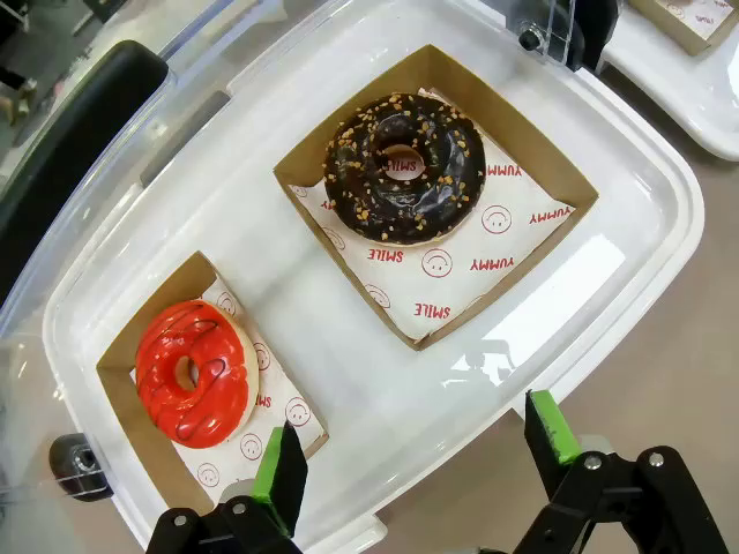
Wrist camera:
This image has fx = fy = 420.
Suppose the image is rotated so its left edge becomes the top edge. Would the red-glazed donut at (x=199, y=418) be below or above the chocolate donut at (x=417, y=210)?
Above

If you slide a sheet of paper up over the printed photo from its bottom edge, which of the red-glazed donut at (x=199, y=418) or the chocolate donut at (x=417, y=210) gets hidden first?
The red-glazed donut

